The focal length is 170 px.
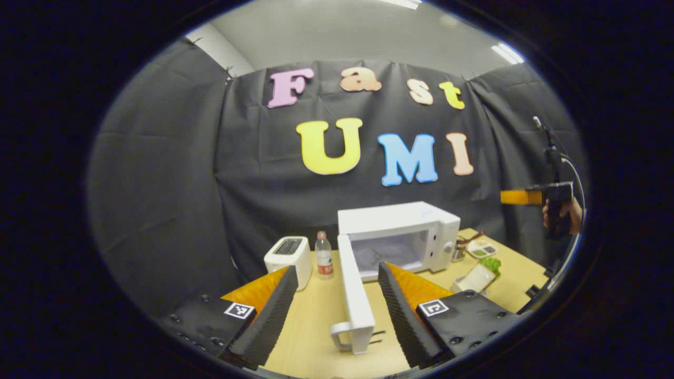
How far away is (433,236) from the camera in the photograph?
1.752ft

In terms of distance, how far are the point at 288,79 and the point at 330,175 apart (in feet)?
2.548

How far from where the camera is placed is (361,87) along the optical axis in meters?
0.846

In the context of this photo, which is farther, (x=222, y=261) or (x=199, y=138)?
(x=222, y=261)

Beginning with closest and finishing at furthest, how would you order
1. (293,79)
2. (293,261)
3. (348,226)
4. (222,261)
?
(293,261)
(348,226)
(222,261)
(293,79)

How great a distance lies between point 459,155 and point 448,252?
0.737 meters

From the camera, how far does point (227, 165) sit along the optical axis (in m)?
0.830

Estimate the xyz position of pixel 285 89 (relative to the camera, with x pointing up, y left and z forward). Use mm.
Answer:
(732, 320, 831)

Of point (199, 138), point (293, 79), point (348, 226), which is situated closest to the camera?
point (348, 226)

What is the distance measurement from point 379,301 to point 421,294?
494 mm

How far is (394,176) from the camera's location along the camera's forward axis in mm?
881

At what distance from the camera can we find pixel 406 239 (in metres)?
0.713

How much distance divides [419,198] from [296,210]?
0.706m

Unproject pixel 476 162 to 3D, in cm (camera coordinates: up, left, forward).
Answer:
(23.6, -97.0, 84.9)

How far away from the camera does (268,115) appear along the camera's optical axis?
2.739ft

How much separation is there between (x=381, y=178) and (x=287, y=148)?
542mm

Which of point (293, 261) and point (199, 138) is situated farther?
point (199, 138)

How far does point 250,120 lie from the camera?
32.51 inches

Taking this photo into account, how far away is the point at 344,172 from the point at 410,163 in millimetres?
383

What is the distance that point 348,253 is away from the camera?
0.401 metres

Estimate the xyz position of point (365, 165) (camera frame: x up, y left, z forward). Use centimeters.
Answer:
(16.5, -15.6, 87.4)

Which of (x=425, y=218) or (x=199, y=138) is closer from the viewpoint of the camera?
(x=425, y=218)

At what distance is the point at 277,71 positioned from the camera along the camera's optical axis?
2.698 ft
